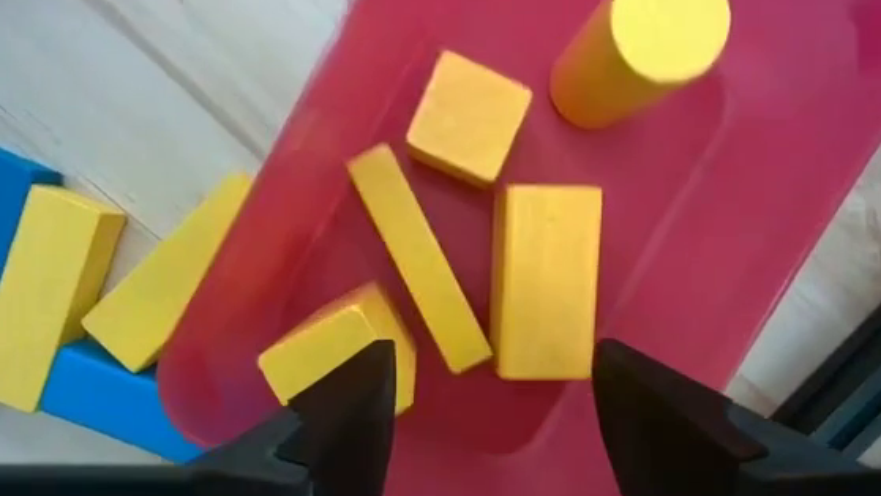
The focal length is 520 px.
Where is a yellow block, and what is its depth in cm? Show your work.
Location: (68, 226)
Edge pixels: (7, 403), (81, 196)
Size in pixels = √((81 - 7)² + (403 - 196)²) = 220 px
Physical size ≈ 7.6 cm
Depth = focal length · physical size / size in pixels = 520 · 7.6 / 220 = 18.0 cm
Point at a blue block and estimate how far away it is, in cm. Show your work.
Location: (100, 397)
Edge pixels: (115, 437), (141, 373)
Size in pixels = √((141 - 115)² + (437 - 373)²) = 69 px
Physical size ≈ 2.5 cm
Depth = focal length · physical size / size in pixels = 520 · 2.5 / 69 = 18.8 cm
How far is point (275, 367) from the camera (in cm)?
12.8
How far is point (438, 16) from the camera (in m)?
0.180
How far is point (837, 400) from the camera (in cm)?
18.2
